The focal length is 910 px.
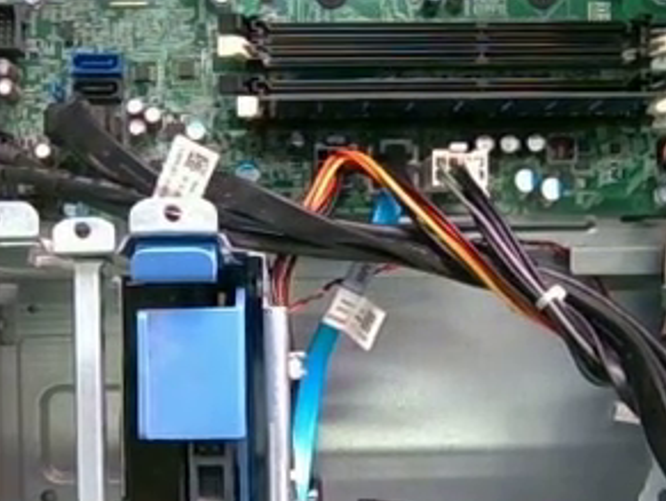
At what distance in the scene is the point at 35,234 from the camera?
0.177m

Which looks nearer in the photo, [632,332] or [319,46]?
[632,332]

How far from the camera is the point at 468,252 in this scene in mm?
273

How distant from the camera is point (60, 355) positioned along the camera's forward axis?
32.9 cm

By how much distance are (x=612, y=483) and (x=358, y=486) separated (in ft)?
0.319

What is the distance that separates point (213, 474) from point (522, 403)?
0.617 feet

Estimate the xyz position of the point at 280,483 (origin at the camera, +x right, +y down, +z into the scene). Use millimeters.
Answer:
(-11, 50, 190)

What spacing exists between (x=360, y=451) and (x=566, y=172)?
0.126 meters

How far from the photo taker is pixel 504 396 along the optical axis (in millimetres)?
344

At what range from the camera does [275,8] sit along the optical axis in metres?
0.329

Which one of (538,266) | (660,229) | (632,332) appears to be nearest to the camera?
(632,332)

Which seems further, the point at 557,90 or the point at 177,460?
the point at 557,90

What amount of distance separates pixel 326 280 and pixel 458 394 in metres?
0.084

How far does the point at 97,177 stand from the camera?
26.9 cm

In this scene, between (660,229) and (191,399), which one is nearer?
(191,399)

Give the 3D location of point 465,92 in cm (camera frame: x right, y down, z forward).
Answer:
(4.5, -5.4, 31.9)

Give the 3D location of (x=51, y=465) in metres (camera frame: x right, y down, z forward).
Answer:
(-0.104, 0.079, 0.325)

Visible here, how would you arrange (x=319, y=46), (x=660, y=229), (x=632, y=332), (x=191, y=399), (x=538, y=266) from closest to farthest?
(x=191, y=399) < (x=632, y=332) < (x=538, y=266) < (x=319, y=46) < (x=660, y=229)

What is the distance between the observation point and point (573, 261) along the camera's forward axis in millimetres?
337

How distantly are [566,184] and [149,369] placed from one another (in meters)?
0.200

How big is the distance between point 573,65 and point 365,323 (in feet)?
0.402

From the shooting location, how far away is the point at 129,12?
0.324 meters

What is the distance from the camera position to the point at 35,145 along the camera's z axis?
31.6 centimetres
